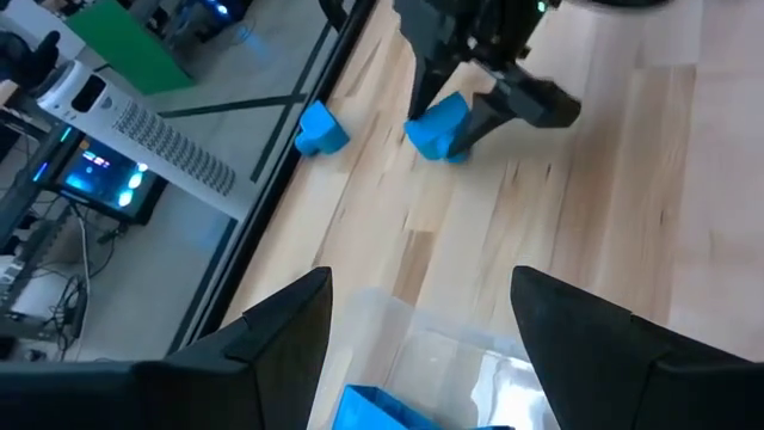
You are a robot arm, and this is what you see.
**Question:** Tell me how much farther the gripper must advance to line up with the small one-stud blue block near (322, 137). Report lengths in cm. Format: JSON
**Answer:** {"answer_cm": 36.3}

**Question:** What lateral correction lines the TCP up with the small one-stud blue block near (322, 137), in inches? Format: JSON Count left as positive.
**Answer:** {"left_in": 3.4}

